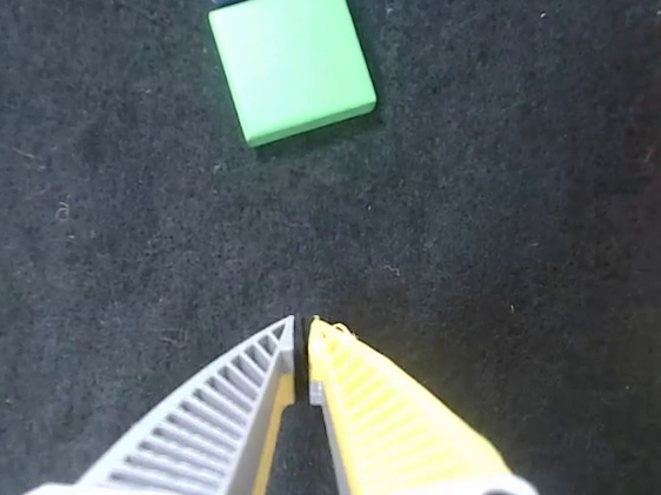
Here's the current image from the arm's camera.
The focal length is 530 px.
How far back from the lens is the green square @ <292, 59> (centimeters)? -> 15.0 centimeters
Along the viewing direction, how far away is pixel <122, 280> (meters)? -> 0.159 meters
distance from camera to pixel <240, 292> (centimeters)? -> 15.7 centimeters
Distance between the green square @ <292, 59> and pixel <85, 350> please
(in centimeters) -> 10.4 centimeters
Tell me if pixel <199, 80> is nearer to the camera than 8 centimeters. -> No
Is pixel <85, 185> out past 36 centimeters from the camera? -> No
